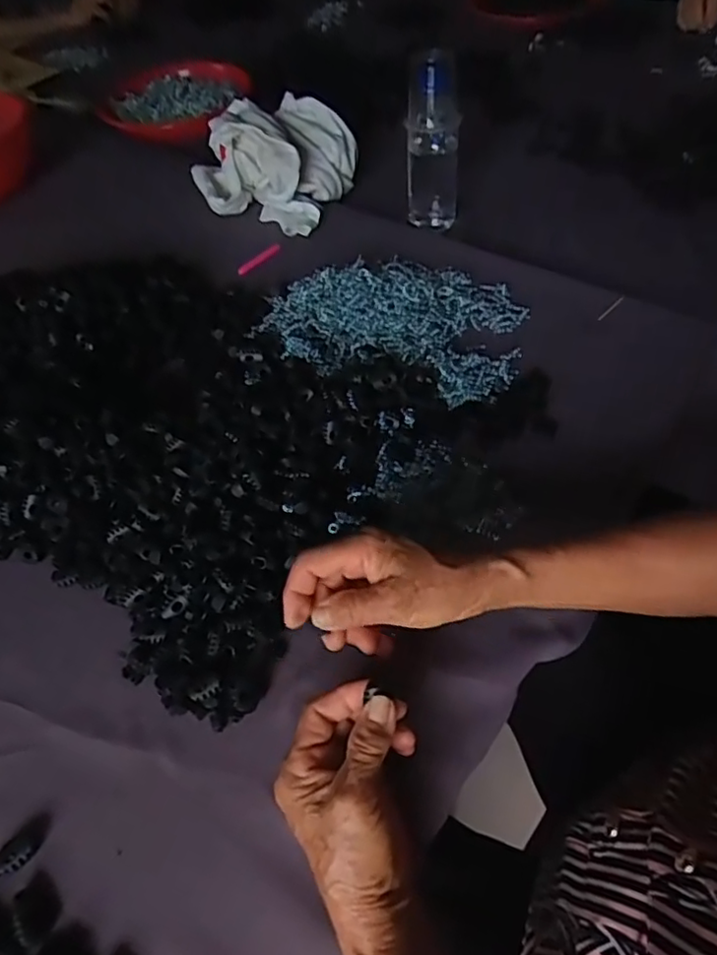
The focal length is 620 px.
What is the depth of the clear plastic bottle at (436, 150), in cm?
71.5
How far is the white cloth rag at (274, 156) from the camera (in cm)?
78.9
